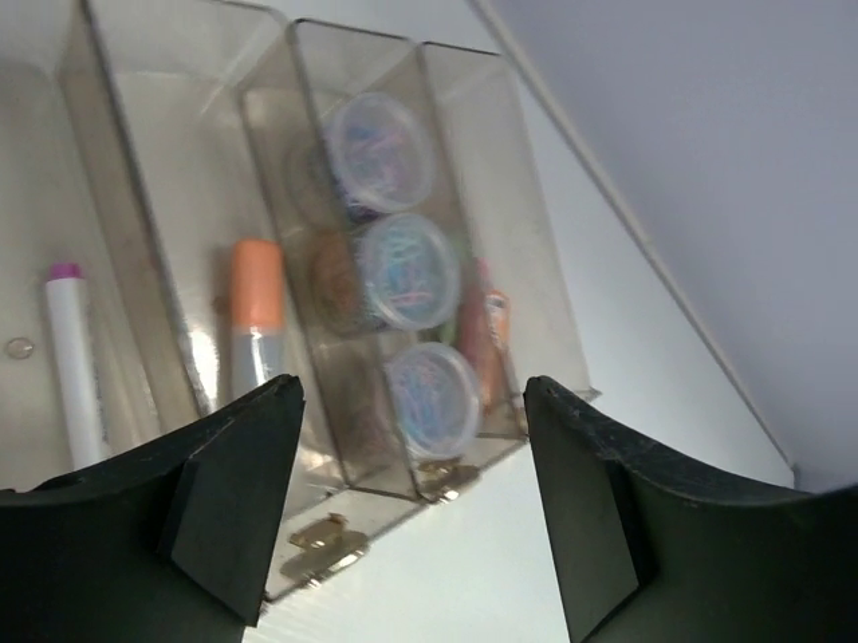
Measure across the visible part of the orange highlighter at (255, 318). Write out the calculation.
Actual size ~ 2.3 cm
Endpoints: (232, 318), (283, 318)
Size in the image = 283 - 232 = 51 px
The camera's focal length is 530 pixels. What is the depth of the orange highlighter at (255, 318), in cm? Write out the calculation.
Distance = focal length * actual size / size in the image = 530 * 2.3 / 51 = 23.9 cm
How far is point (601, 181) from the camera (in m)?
0.54
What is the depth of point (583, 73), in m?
0.46
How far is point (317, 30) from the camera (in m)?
0.24
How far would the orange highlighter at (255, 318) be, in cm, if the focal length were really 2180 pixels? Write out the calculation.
Distance = focal length * actual size / size in the image = 2180 * 2.3 / 51 = 98.3 cm
